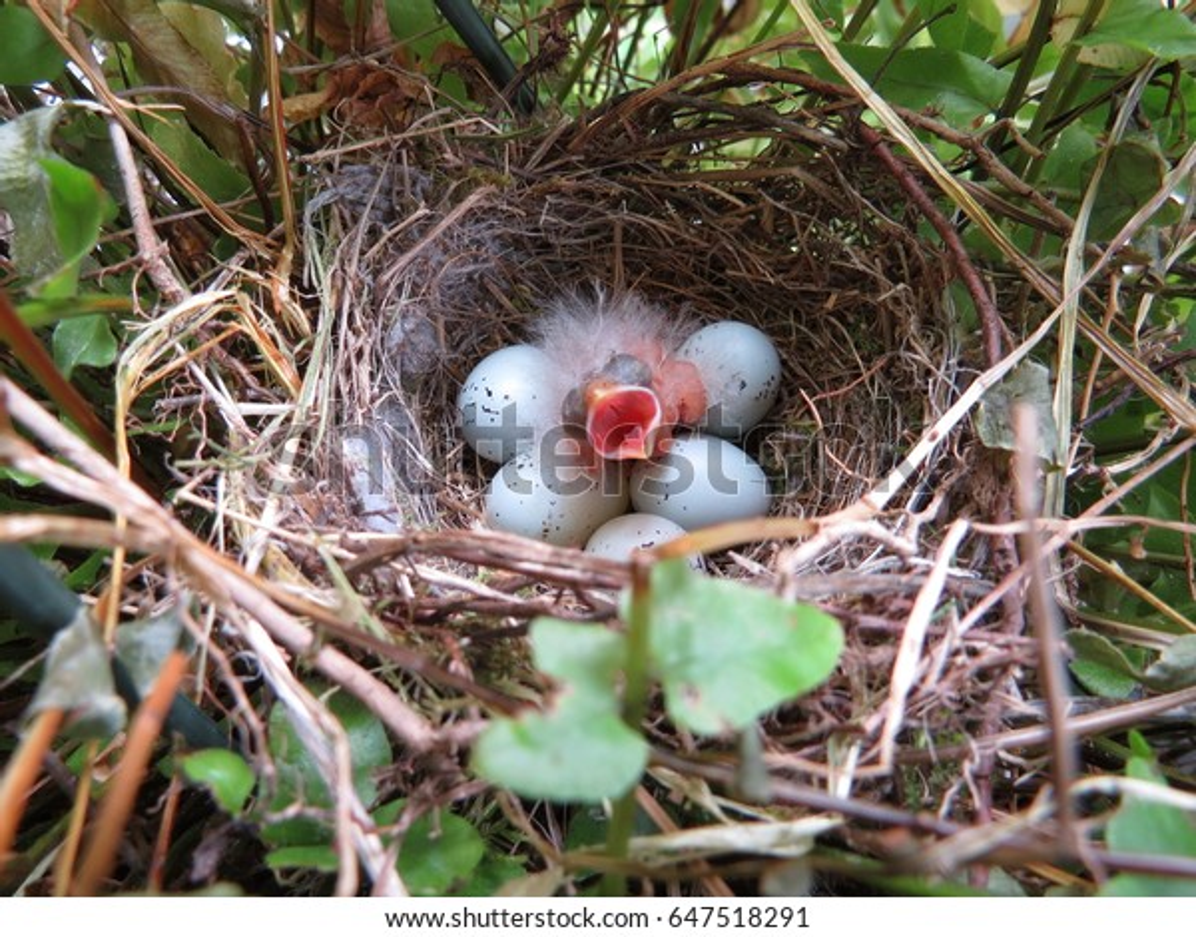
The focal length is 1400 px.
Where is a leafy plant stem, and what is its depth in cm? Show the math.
Pixel: (630, 712)
Opposite edges: (614, 892), (646, 557)
Apparent size = sqrt((646 - 614)^2 + (892 - 557)^2) = 337 px
Real size ≈ 2.9 cm
Distance = focal length * real size / apparent size = 1400 * 2.9 / 337 = 12.0 cm
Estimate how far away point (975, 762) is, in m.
0.14
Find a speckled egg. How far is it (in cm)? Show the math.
Pixel: (555, 495)
Opposite edges: (487, 501), (626, 491)
Apparent size = sqrt((626 - 487)^2 + (501 - 491)^2) = 139 px
Real size ≈ 2.1 cm
Distance = focal length * real size / apparent size = 1400 * 2.1 / 139 = 21.2 cm
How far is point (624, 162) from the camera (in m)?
0.21
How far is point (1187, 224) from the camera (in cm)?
17.2
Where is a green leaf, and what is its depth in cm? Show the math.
Pixel: (734, 648)
Opposite edges: (652, 630), (834, 668)
Apparent size = sqrt((834 - 652)^2 + (668 - 630)^2) = 186 px
Real size ≈ 1.6 cm
Distance = focal length * real size / apparent size = 1400 * 1.6 / 186 = 12.0 cm
